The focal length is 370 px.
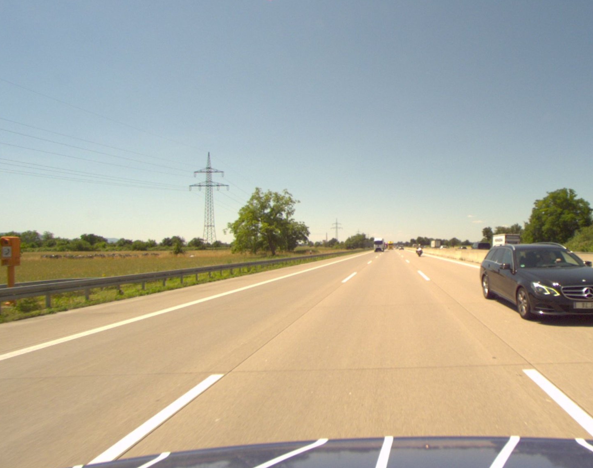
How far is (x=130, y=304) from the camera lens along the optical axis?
1377cm

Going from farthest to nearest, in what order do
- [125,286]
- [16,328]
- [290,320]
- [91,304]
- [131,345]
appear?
[125,286], [91,304], [16,328], [290,320], [131,345]

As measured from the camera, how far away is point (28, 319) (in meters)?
11.2

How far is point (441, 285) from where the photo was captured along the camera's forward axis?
13613mm

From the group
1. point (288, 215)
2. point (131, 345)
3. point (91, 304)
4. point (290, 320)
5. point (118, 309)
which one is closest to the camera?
point (131, 345)

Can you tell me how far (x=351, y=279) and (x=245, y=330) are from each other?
35.2 ft

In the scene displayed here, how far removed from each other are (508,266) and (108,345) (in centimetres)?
954

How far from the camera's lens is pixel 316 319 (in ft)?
28.5

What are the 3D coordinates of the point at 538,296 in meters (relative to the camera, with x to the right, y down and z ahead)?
(6.66, 1.73, 8.97)

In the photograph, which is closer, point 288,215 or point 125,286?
point 125,286

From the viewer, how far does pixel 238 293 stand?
15242mm

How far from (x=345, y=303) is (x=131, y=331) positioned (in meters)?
5.15

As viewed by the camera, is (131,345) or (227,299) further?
(227,299)

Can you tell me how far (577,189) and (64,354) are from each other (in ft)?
265

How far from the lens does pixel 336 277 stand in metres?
20.3

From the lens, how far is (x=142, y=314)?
11.3 meters

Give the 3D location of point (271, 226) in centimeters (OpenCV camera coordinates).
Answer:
(-319, -107, 6130)

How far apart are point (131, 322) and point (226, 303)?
9.69 ft

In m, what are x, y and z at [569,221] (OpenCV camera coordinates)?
(51.16, -2.69, 60.21)

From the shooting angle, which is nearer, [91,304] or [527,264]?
[527,264]

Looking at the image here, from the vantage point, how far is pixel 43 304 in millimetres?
12688

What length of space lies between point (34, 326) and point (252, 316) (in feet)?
16.2

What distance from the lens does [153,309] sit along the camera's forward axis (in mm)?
12161
